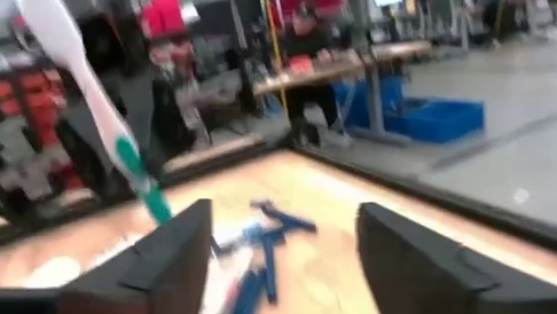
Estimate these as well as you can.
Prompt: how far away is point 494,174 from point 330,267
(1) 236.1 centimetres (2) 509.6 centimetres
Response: 1

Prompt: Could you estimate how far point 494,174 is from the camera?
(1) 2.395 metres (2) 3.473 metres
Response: 1

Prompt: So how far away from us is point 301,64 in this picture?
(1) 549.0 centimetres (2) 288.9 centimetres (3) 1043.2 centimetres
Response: 2

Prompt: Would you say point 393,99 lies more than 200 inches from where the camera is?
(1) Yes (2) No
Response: 2

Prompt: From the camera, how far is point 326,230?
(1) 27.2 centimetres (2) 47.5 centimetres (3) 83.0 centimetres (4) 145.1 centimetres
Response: 2

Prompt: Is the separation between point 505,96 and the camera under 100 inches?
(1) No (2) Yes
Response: 1

